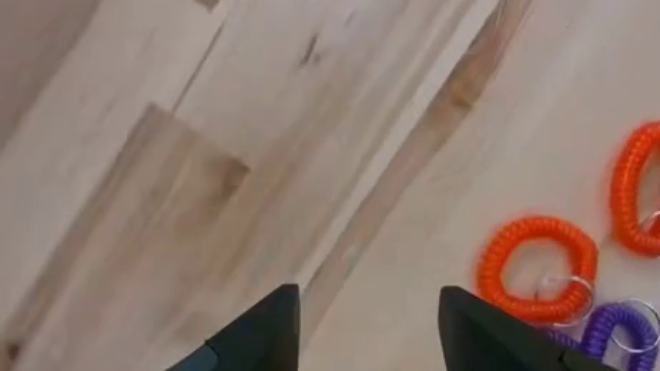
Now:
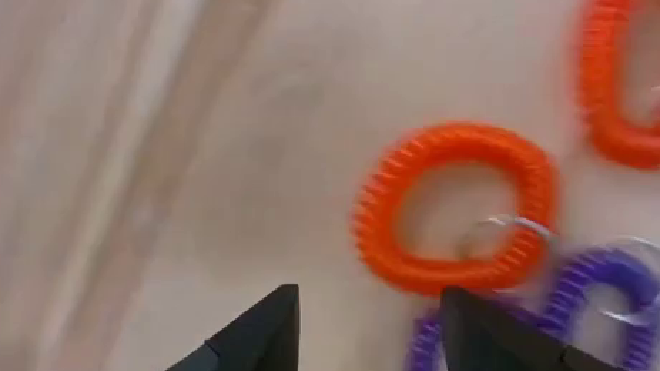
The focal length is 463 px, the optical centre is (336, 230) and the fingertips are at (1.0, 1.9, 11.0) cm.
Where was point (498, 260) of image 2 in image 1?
[560, 302]
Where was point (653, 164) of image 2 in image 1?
[651, 255]
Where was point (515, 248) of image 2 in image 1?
[570, 296]
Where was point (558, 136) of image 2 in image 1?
[598, 231]
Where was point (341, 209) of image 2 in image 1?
[469, 259]
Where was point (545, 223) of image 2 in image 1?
[589, 281]
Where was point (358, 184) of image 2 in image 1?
[483, 245]
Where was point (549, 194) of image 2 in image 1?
[592, 264]
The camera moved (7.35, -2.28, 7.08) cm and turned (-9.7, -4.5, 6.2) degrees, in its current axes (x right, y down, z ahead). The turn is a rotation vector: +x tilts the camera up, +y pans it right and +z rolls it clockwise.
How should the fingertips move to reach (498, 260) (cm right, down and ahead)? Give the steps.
Same point in image 1: (560, 302)
Lens distortion: small
With the camera's turn undone = (560, 302) rotated by (9.7, 4.5, -6.2) degrees = (607, 197)
Parallax in x = 607 - 498 = 109 px
Pixels from centre = 607 - 336 = 271 px
Depth = (focal length · move right - pixels from centre · move ahead) / parallax = (463 · 7.35 - 271 · 7.08) / 109 = (3403.05 - 1918.68) / 109 = 1484.37 / 109 = 13.6 cm
Right of the camera = (x - centre x) · depth / focal length = (498 - 336) · 13.6 / 463 = 4.8 cm
Down from the camera = (y - centre y) · depth / focal length = (260 - 230) · 13.6 / 463 = 0.9 cm
From the fingertips = (right, down, depth) - fingertips = (4.8, 0.9, 13.6) - (1.0, 1.9, 11.0) = (3.8, -1.0, 2.6) cm
Between the fingers? no
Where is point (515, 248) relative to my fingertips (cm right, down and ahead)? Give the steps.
Same point in image 1: (570, 296)
Lens distortion: small
With the camera's turn undone = (570, 296) rotated by (9.7, 4.5, -6.2) degrees = (618, 190)
Parallax in x = 618 - 515 = 103 px
Pixels from centre = 618 - 336 = 282 px
Depth = (focal length · move right - pixels from centre · move ahead) / parallax = (463 · 7.35 - 282 · 7.08) / 103 = (3403.05 - 1996.56) / 103 = 1406.49 / 103 = 13.7 cm
Right of the camera = (x - centre x) · depth / focal length = (515 - 336) · 13.7 / 463 = 5.3 cm
Down from the camera = (y - centre y) · depth / focal length = (248 - 230) · 13.7 / 463 = 0.5 cm
From the fingertips = (right, down, depth) - fingertips = (5.3, 0.5, 13.7) - (1.0, 1.9, 11.0) = (4.3, -1.4, 2.7) cm
Between the fingers? no
